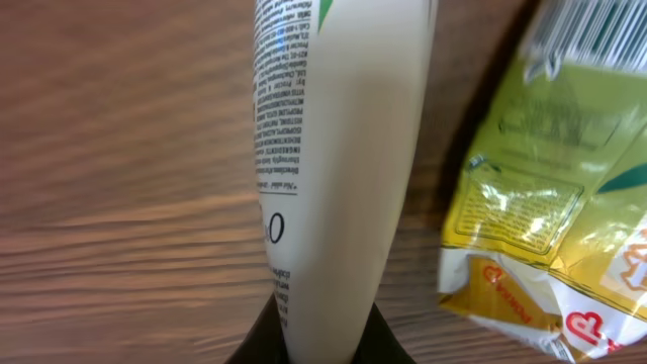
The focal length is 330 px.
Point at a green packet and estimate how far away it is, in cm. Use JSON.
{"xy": [544, 256], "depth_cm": 10.4}
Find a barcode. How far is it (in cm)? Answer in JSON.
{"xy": [589, 33], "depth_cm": 8.7}
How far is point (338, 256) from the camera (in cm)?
6.7
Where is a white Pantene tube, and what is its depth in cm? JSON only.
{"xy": [342, 50], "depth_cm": 6.6}
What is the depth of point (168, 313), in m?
0.170
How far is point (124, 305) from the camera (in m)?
0.171
